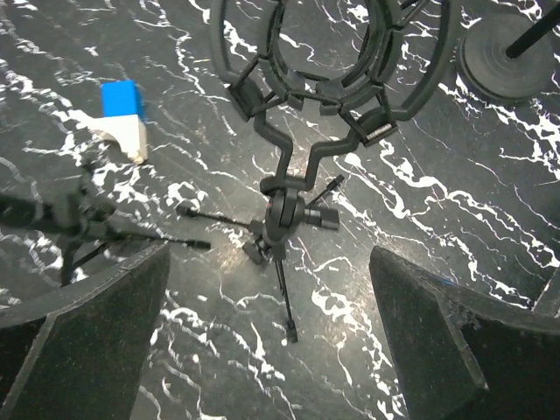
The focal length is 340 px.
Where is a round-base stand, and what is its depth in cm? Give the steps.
Position in the image: (502, 80)
Opposite edges: (480, 21), (531, 98)
Size in the image = √((531 - 480)² + (98 - 21)²) = 92 px
Physical size ≈ 11.1 cm
Depth = focal length × physical size / size in the image = 340 × 11.1 / 92 = 41.0 cm
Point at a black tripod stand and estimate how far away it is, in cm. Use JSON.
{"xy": [343, 94], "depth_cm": 14.1}
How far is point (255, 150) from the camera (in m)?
0.384
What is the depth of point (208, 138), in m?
0.383
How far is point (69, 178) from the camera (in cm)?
36.8
